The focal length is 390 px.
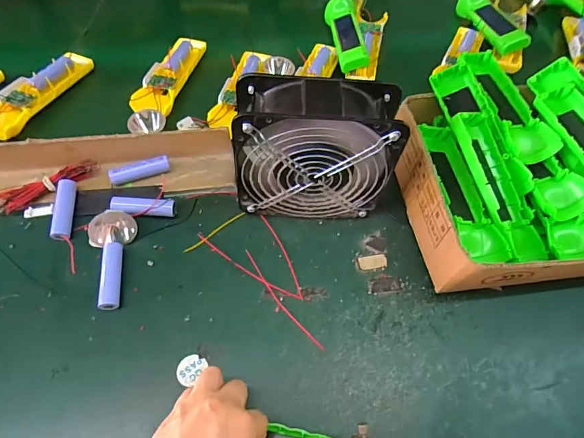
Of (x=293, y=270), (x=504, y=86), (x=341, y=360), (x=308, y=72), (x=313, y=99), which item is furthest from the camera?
(x=308, y=72)

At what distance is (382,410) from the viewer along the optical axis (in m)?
0.34

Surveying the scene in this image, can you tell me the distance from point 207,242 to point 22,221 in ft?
0.65

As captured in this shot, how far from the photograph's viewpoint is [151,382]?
344 mm

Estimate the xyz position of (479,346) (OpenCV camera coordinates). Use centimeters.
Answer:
(18.2, 12.3, 37.2)

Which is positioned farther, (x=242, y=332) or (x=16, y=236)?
(x=16, y=236)

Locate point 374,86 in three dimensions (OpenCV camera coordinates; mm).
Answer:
(75, -119, 348)

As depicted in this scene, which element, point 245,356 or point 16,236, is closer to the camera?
point 245,356

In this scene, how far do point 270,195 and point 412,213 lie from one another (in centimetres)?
16.1

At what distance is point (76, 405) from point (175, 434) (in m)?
0.14

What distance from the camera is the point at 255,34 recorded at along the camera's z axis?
2.787 ft

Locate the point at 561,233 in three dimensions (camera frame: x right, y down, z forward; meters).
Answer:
(0.273, 0.015, 0.389)

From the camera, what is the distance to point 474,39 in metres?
0.60

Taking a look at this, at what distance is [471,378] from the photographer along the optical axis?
355 mm

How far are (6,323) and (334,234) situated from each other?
32.9cm

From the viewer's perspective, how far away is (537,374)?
1.183 ft

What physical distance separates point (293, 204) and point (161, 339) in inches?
7.21

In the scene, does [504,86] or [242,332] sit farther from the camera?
[504,86]

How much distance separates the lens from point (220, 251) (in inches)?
16.14

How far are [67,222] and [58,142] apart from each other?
8.9 centimetres

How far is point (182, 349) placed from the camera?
35.8 cm

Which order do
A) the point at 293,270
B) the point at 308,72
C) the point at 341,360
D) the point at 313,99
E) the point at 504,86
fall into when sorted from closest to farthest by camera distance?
the point at 313,99
the point at 341,360
the point at 293,270
the point at 504,86
the point at 308,72

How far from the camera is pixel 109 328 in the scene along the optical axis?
36.5 centimetres
